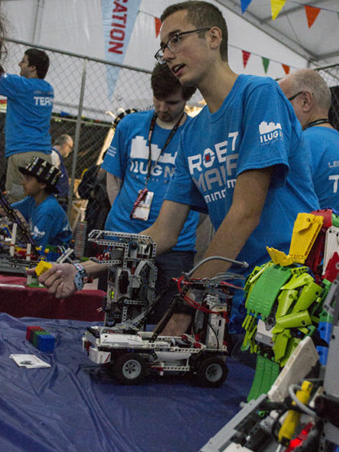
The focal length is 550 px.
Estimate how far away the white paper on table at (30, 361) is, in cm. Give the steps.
Endpoints: (10, 355), (50, 367)
Actual size ≈ 13.2 cm
Size in pixels = √((50 - 10)² + (367 - 355)²) = 42 px
Distance = focal length × actual size / size in pixels = 550 × 13.2 / 42 = 172.9 cm
